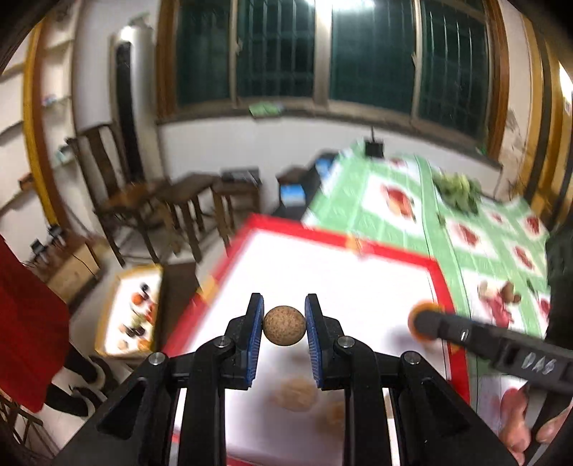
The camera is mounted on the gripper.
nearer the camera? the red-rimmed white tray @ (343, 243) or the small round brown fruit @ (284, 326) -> The small round brown fruit, by the look of it.
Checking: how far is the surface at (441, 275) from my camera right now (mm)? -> It's 224mm away.
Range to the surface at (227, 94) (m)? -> Roughly 1.352m from the viewpoint.
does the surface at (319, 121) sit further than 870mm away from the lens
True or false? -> true
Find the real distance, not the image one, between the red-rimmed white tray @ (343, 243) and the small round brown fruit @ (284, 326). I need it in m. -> Estimated: 0.185m.
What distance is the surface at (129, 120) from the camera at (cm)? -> Depth: 107.0cm.
